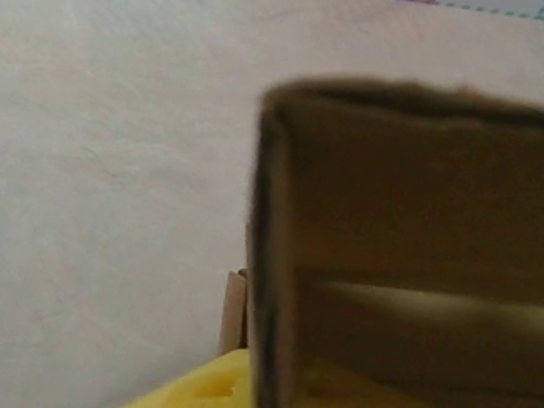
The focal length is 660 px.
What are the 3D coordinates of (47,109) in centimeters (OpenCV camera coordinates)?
(-10.5, -4.4, 30.4)

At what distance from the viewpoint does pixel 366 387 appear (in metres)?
0.081

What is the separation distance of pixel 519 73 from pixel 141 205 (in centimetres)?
27.0

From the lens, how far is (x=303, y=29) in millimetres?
408

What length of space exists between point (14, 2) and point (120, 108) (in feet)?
0.391

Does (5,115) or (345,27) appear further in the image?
(345,27)

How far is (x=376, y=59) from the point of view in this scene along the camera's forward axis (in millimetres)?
396

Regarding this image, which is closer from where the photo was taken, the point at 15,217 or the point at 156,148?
the point at 15,217

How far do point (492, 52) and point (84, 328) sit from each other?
326 millimetres

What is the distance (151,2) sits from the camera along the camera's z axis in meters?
0.401

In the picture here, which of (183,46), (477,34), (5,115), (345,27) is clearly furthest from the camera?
(477,34)

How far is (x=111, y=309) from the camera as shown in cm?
22.9

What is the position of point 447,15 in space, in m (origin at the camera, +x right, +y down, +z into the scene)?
(0.126, -0.135, 0.462)

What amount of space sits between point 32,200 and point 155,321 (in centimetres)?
7.5

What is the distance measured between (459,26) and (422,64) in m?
0.076

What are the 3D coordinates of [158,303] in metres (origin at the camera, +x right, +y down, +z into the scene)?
(-0.040, 0.034, 0.235)

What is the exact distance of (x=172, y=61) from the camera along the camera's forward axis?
0.354 meters

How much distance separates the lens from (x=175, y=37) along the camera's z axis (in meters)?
0.374

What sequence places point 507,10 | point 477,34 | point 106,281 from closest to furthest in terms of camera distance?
point 106,281
point 477,34
point 507,10

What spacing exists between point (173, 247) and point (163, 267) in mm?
11

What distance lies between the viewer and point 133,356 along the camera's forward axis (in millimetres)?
218

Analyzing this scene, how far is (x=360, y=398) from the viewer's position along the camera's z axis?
0.258ft
